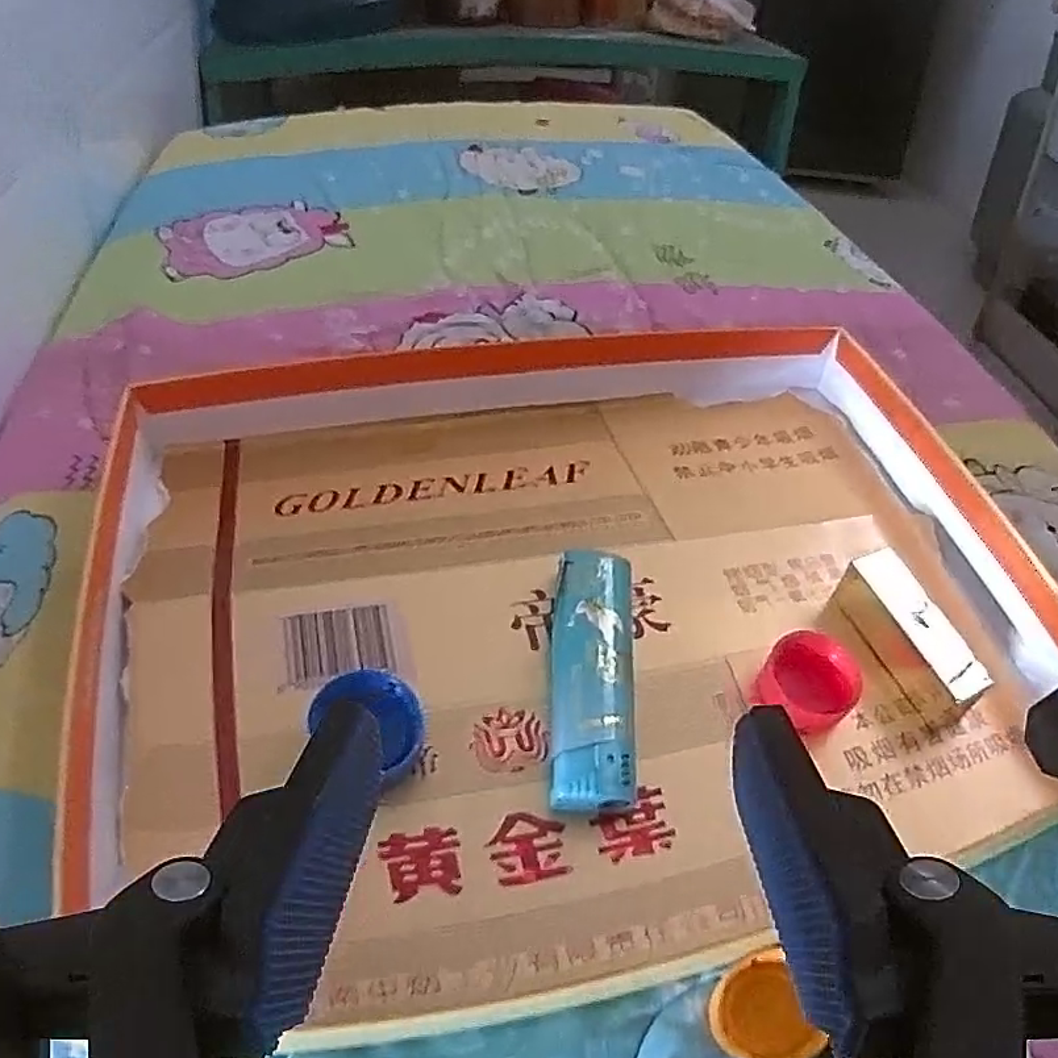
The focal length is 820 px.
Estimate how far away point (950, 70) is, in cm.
195.1
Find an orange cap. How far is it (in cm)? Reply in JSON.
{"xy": [755, 1011], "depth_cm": 16.3}
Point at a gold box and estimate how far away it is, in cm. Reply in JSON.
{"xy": [912, 629], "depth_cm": 23.8}
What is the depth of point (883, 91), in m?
1.95
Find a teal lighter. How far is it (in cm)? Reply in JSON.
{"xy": [588, 677], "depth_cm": 22.0}
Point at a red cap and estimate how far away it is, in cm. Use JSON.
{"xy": [808, 679], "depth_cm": 23.7}
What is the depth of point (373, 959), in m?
0.17
